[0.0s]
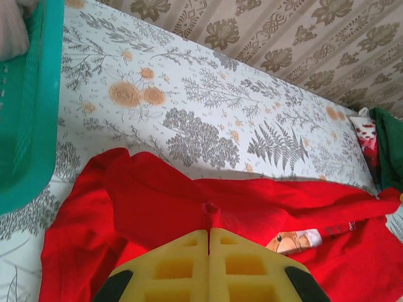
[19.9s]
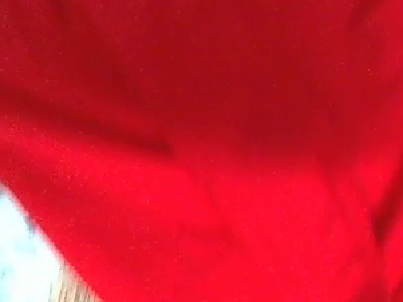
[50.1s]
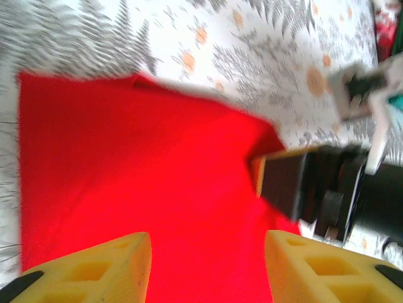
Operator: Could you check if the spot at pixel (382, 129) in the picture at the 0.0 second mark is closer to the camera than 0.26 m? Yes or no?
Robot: no
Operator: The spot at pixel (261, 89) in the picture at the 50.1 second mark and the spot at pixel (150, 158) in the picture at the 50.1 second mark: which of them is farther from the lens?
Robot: The spot at pixel (261, 89) in the picture at the 50.1 second mark is the more distant one.
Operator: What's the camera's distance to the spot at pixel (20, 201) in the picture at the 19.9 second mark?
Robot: That's 0.202 m.
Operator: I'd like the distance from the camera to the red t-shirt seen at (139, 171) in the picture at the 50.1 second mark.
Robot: Maybe 0.190 m.
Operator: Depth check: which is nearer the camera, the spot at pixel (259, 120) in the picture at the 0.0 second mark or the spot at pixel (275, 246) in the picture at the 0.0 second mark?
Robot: The spot at pixel (275, 246) in the picture at the 0.0 second mark is in front.
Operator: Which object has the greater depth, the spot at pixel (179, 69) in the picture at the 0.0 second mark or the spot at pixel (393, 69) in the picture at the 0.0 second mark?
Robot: It would be the spot at pixel (393, 69) in the picture at the 0.0 second mark.
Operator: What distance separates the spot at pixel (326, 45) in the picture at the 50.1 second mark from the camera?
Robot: Approximately 0.384 m.
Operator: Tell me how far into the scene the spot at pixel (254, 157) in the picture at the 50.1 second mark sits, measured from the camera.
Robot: That's 0.247 m.
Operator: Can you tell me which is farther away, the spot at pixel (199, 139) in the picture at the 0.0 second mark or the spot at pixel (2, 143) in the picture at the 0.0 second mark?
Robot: Probably the spot at pixel (199, 139) in the picture at the 0.0 second mark.
